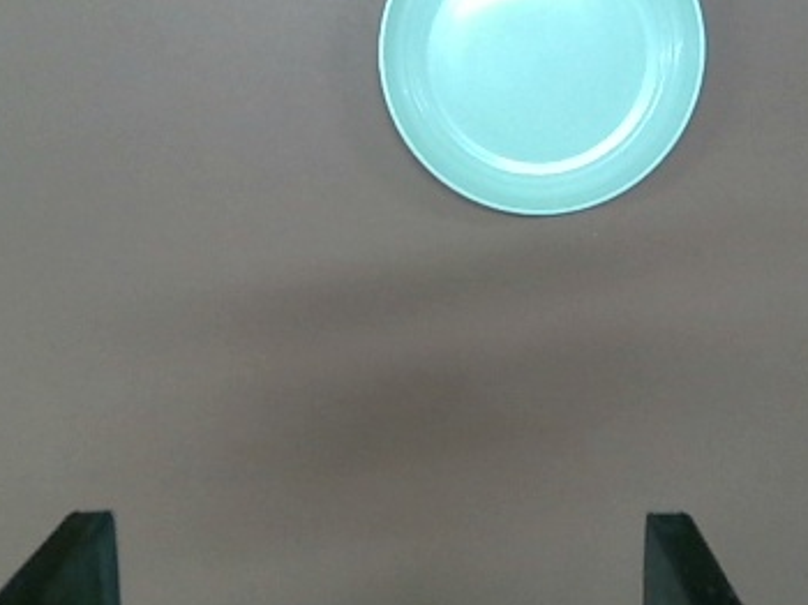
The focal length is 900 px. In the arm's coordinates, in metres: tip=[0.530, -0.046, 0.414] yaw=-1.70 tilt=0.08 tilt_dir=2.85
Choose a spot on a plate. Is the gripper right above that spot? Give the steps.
Plate: at (541, 26)
Where the gripper would land: (432, 178)
Error right in the image ~ 0.069 m
Error up in the image ~ 0.096 m
Image right, in the arm's axes = (cos(yaw), sin(yaw)) = (cos(-1.70), sin(-1.70)) = (-0.129, -0.992)
Image up, in the arm's axes = (-sin(yaw), cos(yaw)) = (0.992, -0.129)
Move = error right * image right + error up * image up = 0.069 * (-0.129, -0.992) + 0.096 * (0.992, -0.129) = (0.086, -0.081) m
Target = tip + move = (0.530, -0.046) + (0.086, -0.081) = (0.616, -0.127) m
Distance to move = sqrt(0.086**2 + (-0.081)**2) = 0.118 m
Lined up (within 0.02 m)? 0.118 >= 0.02, so no
